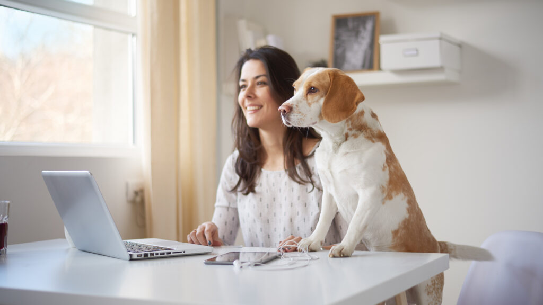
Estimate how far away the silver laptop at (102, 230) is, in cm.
106.2
